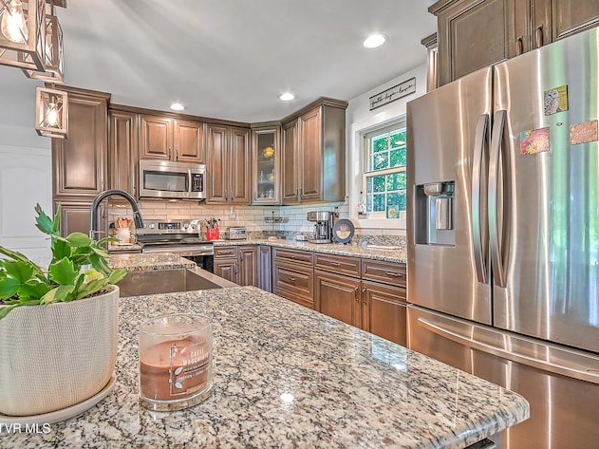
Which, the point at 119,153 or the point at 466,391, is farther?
the point at 119,153

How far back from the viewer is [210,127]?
4319 millimetres

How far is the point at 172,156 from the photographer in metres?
4.08

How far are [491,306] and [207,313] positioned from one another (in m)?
1.22

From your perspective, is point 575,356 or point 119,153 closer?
point 575,356

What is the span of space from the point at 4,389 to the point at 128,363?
0.22m

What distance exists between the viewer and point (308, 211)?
173 inches

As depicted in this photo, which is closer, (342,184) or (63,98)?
(63,98)

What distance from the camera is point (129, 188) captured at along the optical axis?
12.5 ft

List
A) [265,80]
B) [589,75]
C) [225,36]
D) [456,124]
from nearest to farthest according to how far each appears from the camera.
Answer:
[589,75], [456,124], [225,36], [265,80]

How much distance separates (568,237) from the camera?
1.28 metres

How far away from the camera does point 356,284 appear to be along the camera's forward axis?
267cm

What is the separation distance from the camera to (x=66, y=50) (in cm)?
258

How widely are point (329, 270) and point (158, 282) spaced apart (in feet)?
5.01

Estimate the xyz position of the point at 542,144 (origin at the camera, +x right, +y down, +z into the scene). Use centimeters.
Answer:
(94, -31, 135)

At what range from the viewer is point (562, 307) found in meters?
1.30

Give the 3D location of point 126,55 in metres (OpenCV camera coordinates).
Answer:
(-1.31, -1.28, 2.67)

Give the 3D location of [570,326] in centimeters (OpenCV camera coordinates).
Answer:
(98, 37, 127)

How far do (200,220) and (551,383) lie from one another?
3968 mm

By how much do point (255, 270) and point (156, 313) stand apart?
3191 mm

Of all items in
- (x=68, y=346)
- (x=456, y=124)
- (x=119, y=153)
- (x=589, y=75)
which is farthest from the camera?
(x=119, y=153)

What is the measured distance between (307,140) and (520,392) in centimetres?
306

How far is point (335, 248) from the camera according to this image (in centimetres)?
311
